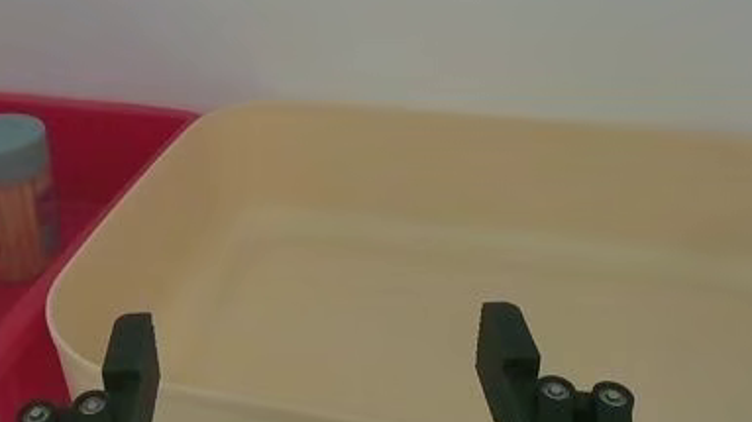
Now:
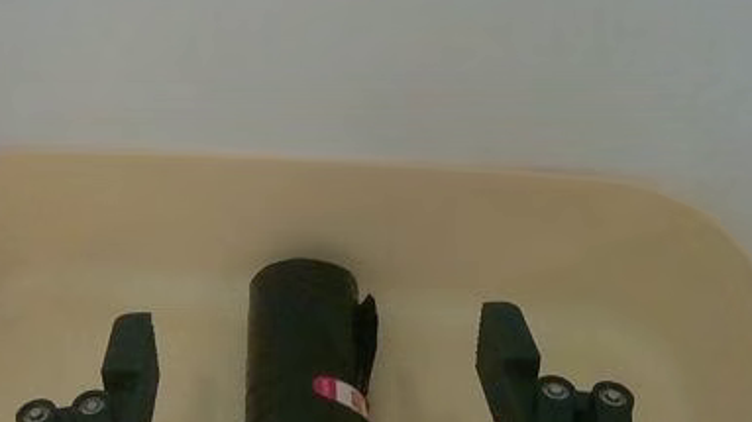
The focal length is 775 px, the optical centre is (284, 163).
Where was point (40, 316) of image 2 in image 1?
[277, 247]
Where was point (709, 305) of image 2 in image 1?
out of view
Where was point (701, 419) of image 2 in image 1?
out of view
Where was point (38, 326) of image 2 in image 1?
[277, 254]
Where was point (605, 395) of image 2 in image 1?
on the gripper
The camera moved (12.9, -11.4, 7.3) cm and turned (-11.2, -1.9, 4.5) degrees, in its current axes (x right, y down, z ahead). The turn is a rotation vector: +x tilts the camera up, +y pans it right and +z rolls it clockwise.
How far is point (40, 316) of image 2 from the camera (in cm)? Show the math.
Same point in image 1: (277, 247)
Lens distortion: small
Without the rotation = (277, 247) rotated by (11.2, 1.9, -4.5) degrees = (303, 94)
Disparity in x = 303 − 40 = 263 px
Pixels from centre = 303 − 284 = 19 px
Depth = (focal length × move right − pixels from centre × move ahead) / disparity = (775 × 12.9 − 19 × 7.3) / 263 = (9997.5 − 138.7) / 263 = 9858.8 / 263 = 37.5 cm
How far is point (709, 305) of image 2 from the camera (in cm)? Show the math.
Same point in image 1: out of view, so can't triangulate
Depth ≈ 29.2 cm
